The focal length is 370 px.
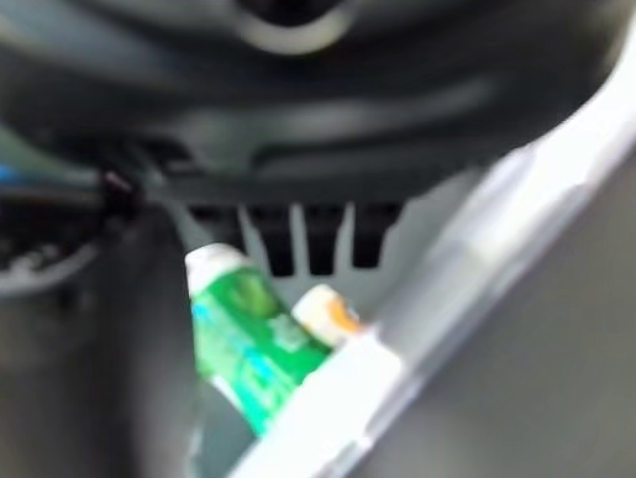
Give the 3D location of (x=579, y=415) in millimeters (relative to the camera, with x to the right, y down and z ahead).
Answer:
(86, 58, 117)

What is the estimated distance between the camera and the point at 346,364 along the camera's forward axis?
94mm

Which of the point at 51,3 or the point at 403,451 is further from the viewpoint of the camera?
the point at 403,451

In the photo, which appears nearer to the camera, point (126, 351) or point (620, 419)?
point (126, 351)

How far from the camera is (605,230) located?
12.0cm

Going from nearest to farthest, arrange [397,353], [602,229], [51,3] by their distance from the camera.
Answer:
[51,3] → [397,353] → [602,229]

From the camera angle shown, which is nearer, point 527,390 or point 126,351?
point 126,351

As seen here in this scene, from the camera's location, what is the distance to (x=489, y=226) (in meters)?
0.095

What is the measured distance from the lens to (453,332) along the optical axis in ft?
0.269

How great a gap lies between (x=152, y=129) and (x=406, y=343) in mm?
68

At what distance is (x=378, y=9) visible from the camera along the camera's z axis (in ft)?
0.141

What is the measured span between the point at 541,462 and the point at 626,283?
0.219ft

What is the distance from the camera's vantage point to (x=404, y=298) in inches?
4.03

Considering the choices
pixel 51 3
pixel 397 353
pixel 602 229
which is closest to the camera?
pixel 51 3

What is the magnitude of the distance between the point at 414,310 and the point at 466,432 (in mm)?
37

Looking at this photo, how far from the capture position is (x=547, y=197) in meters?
0.087

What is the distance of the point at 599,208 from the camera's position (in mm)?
119

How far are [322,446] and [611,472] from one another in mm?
120

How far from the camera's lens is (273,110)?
0.049m

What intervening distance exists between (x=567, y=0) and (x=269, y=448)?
0.326ft

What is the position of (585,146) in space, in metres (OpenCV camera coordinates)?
(0.062, -0.021, 0.089)

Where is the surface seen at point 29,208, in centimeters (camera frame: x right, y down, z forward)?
(-3.8, -0.4, 5.0)
